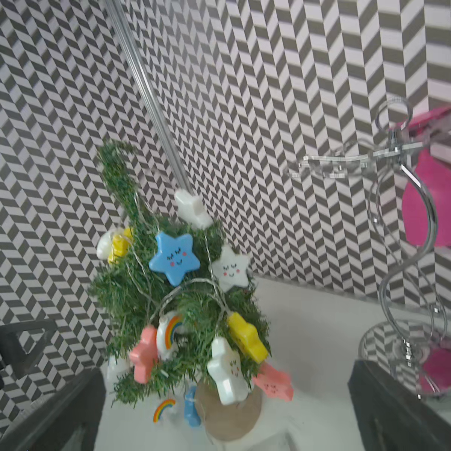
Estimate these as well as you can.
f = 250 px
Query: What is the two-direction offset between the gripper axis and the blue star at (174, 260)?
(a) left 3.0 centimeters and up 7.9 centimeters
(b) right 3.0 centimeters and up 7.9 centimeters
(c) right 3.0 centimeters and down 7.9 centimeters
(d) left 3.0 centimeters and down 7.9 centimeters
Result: d
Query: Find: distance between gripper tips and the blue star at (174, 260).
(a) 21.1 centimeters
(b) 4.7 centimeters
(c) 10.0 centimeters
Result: a
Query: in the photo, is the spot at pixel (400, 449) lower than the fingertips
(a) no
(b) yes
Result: b
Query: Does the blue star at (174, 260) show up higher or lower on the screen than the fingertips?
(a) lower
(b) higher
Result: b
